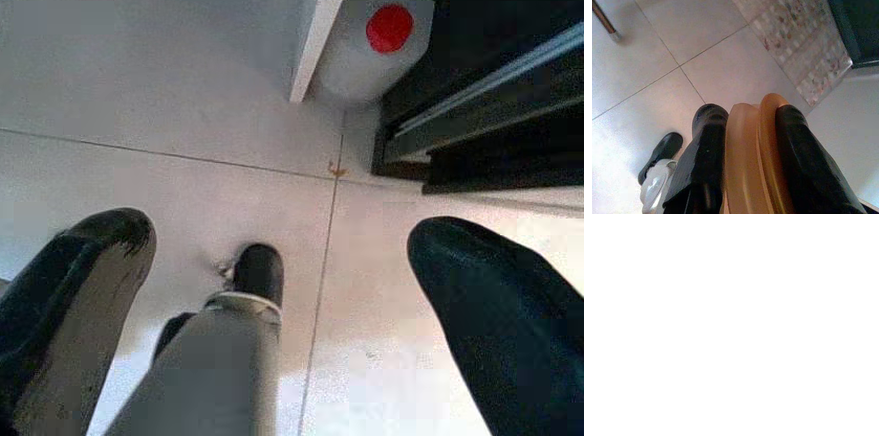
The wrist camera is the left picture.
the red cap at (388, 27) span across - 42mm
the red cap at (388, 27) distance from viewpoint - 423mm
